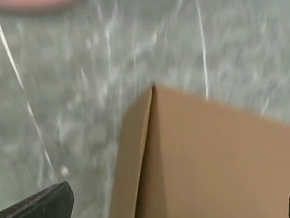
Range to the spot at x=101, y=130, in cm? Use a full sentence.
Along the camera's viewing axis, the spot at x=101, y=130 is 34.1 cm out.
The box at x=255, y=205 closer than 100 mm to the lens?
nope
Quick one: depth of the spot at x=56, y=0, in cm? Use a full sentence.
The spot at x=56, y=0 sits 34.5 cm from the camera.
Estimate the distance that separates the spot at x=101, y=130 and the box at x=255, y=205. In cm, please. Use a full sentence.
The straight-line distance between the spot at x=101, y=130 and the box at x=255, y=205 is 14.6 cm.
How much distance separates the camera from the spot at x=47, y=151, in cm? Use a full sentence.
The depth of the spot at x=47, y=151 is 31.6 cm.
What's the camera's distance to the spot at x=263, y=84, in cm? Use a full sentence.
From the viewpoint of this photo, the spot at x=263, y=84 is 44.1 cm away.
